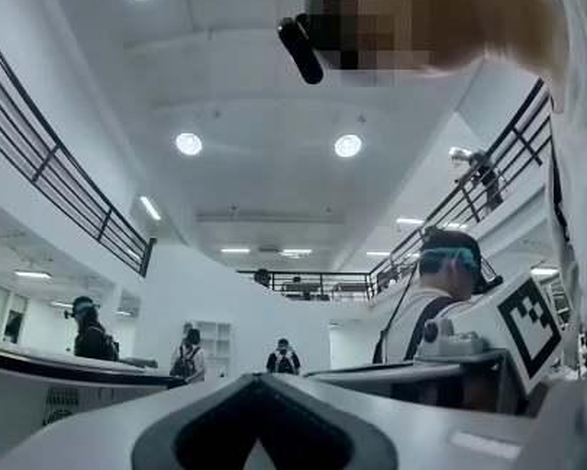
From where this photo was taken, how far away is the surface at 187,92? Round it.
152 in.

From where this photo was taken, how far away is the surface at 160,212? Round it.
231 in.

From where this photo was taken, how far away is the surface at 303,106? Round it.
175 in.

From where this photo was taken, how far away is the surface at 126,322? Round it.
194 in.

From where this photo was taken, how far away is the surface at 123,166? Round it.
150 in.

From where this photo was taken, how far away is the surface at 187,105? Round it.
161 in.

